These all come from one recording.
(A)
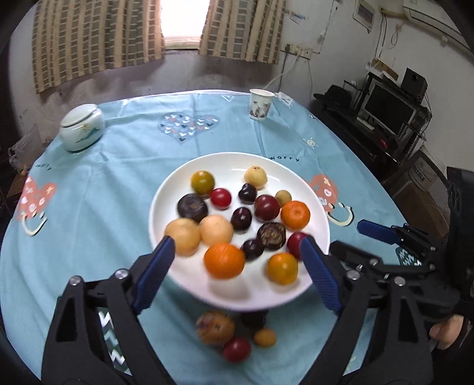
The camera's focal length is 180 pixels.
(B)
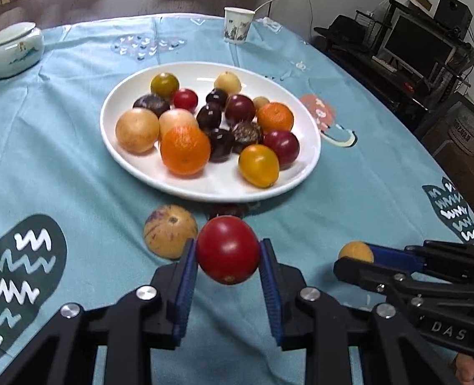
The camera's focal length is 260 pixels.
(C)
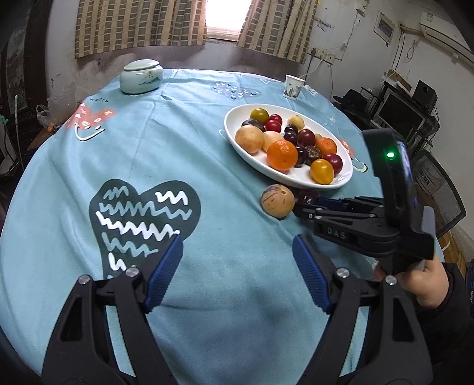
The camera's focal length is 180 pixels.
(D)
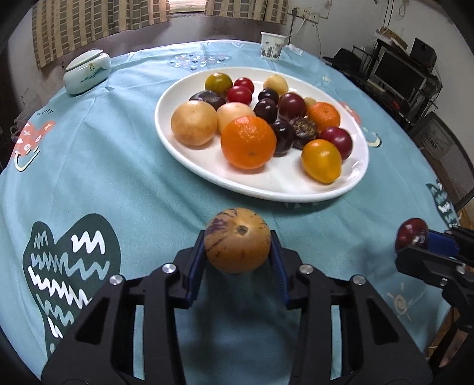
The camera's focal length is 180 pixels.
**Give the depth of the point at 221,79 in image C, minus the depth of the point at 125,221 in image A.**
33.1 centimeters

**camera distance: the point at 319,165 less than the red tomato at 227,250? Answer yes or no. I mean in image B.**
no

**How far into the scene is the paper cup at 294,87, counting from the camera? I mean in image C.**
54.4 centimeters

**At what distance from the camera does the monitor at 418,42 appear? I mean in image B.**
99.4 centimeters

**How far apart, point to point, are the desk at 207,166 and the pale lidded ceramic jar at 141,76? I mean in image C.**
36.2 centimeters

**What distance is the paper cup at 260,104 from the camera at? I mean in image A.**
47.3 centimeters

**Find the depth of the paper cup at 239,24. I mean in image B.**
49.2 centimeters

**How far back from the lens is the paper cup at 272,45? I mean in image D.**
38.3 centimeters

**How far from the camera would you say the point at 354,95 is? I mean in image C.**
104.6 centimeters

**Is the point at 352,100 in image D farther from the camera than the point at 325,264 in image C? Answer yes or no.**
yes

